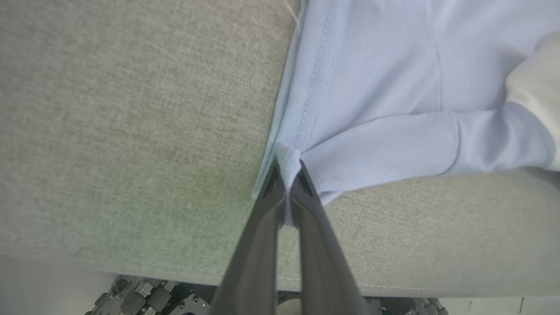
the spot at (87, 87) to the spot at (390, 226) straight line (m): 0.177
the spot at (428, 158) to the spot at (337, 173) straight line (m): 0.063
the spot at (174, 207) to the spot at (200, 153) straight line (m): 0.028
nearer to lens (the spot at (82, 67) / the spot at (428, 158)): spot at (82, 67)
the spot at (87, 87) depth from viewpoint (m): 0.084
